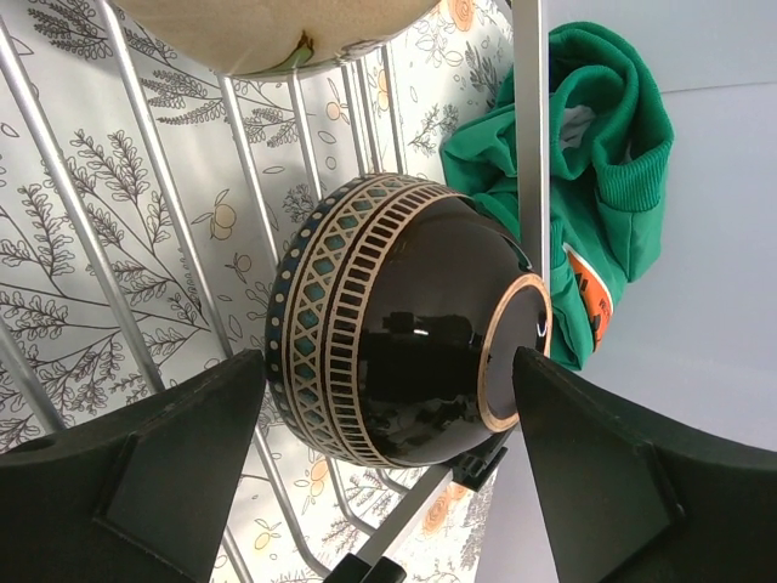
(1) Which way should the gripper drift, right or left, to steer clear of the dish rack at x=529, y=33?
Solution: Left
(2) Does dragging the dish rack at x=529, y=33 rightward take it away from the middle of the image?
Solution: Yes
